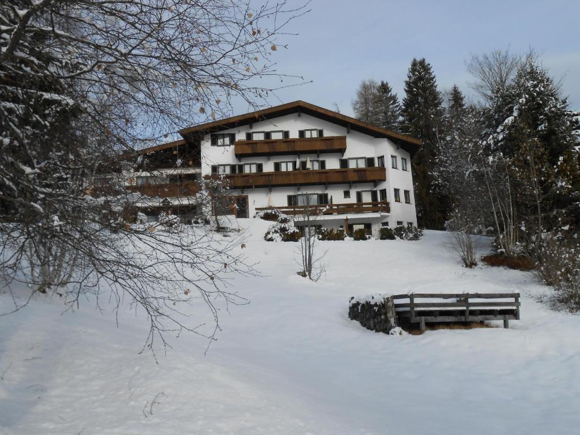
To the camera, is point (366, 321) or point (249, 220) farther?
point (249, 220)

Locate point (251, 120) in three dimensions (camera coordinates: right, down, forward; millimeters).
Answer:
(-2899, -7324, 36375)

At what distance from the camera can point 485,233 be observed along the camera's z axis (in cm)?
3306

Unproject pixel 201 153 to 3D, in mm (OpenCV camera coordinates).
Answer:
(-1106, -807, 6023)

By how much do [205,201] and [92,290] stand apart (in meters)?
12.9

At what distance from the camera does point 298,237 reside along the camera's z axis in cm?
3059

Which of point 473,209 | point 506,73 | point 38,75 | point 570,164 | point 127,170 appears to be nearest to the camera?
point 38,75

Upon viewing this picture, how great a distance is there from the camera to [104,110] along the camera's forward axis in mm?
5375

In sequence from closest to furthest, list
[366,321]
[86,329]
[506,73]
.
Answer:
[86,329], [366,321], [506,73]

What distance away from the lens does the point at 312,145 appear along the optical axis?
3781 centimetres

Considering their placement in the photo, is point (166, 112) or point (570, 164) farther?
point (570, 164)

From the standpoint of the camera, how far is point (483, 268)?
24125 millimetres

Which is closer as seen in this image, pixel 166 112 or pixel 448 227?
pixel 166 112

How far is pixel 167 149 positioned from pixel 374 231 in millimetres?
31760

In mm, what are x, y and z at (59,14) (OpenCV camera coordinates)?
(-2147, -1893, 4473)

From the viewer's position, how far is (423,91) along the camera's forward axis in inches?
2141

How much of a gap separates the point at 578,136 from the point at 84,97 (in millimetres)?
26811

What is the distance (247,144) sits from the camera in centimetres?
3728

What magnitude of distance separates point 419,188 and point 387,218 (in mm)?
12235

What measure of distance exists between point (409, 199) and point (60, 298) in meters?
32.3

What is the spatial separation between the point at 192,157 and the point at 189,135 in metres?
0.40

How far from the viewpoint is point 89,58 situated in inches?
208

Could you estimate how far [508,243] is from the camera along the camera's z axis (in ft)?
82.4
